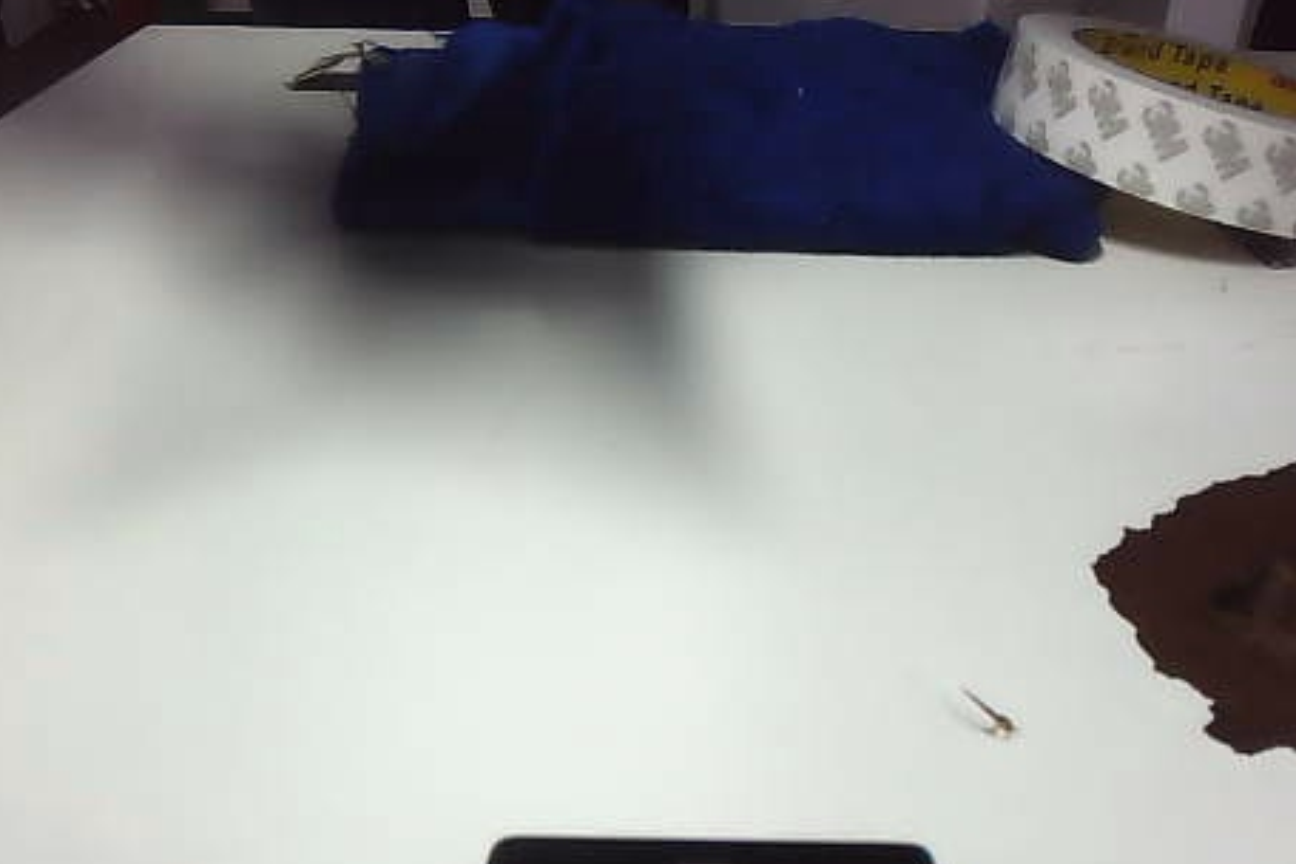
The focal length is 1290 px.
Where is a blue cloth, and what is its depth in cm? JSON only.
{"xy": [609, 120], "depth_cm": 35.2}
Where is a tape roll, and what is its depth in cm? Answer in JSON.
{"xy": [1189, 126], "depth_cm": 31.4}
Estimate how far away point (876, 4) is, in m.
3.227
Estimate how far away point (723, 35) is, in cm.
42.6
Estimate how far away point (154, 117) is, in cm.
41.6
